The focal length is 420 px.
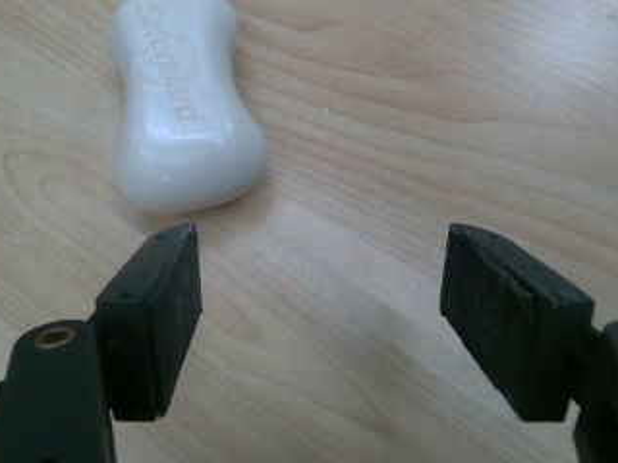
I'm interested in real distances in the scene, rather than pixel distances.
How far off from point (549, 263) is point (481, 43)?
9.8cm

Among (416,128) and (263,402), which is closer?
(263,402)

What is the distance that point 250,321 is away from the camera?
0.138 m

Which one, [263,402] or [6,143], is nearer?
[263,402]

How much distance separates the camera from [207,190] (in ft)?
0.446

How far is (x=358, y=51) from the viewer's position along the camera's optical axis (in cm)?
18.0

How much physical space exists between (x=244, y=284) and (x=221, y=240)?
19 mm

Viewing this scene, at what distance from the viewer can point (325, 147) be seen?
0.534 ft

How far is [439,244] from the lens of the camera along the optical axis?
148 mm

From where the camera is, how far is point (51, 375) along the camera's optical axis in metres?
0.054

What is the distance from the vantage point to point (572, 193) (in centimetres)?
15.4

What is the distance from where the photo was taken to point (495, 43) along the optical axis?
0.593 ft

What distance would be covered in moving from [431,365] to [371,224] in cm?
5.1

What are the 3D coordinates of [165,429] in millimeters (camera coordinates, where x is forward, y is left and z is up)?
(126, 44, -61)

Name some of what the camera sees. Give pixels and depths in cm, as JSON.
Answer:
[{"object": "soap bar", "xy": [178, 107], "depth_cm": 13.4}]

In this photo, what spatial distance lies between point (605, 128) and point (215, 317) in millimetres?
161

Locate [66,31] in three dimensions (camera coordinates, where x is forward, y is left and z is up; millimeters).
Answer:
(187, 112, 92)
